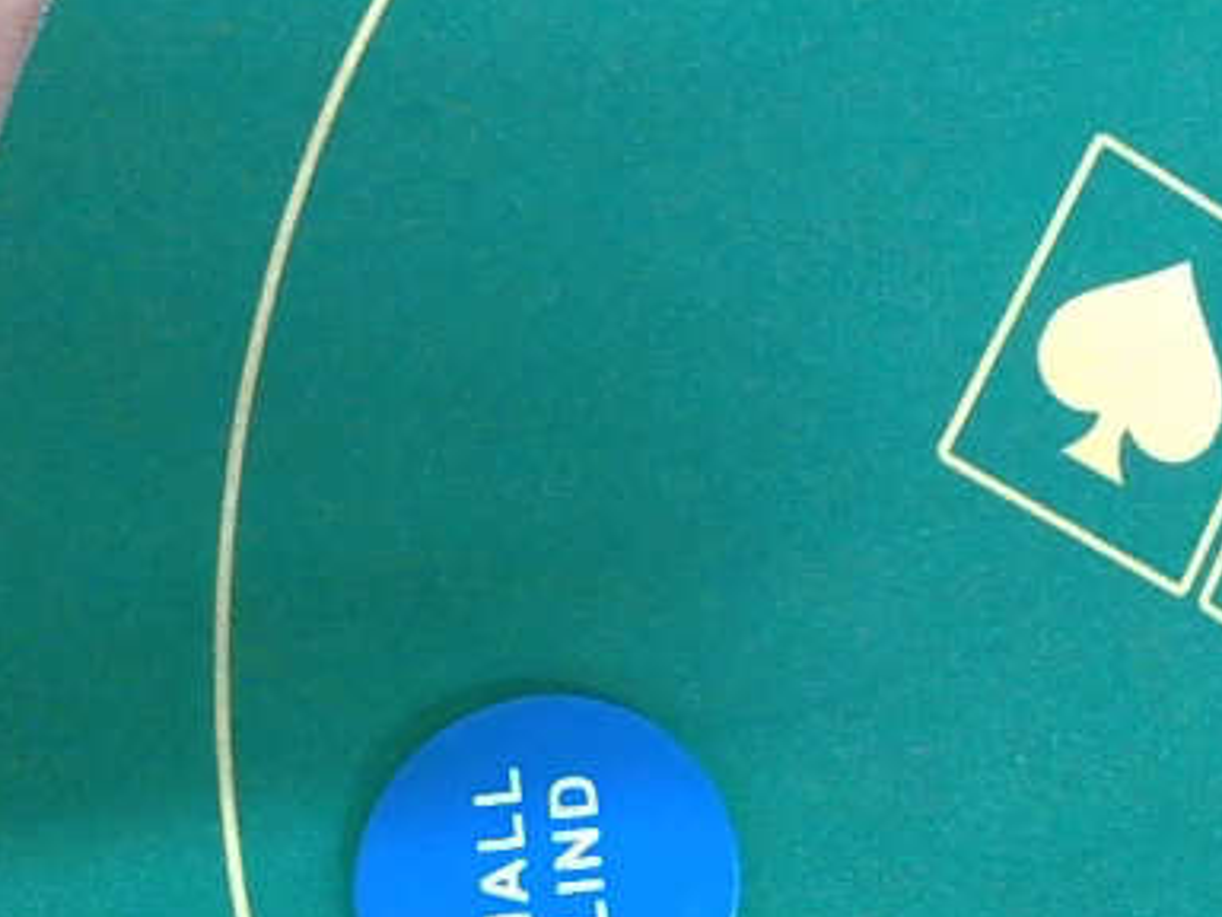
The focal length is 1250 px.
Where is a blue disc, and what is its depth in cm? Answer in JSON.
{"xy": [548, 848], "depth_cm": 15.9}
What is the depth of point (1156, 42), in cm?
18.5
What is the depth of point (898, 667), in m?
0.174
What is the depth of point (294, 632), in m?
0.159
